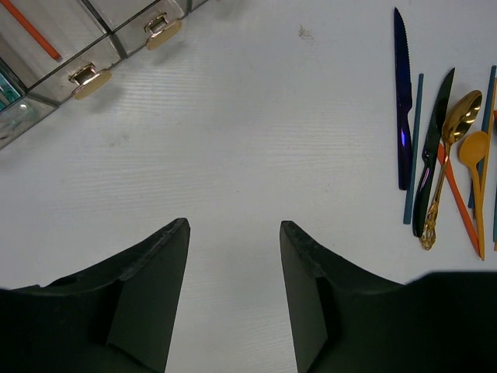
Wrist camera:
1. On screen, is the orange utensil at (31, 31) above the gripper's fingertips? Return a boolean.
True.
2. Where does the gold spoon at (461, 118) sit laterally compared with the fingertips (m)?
For the gold spoon at (461, 118): 0.264 m right.
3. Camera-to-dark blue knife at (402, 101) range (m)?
Roughly 0.362 m from the viewpoint.
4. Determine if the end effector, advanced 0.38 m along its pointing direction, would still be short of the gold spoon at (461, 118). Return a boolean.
false
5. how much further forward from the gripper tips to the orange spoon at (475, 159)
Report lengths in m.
Looks like 0.197 m.
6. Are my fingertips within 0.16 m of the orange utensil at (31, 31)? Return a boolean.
false
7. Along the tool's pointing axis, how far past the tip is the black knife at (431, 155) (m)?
Close to 0.194 m.
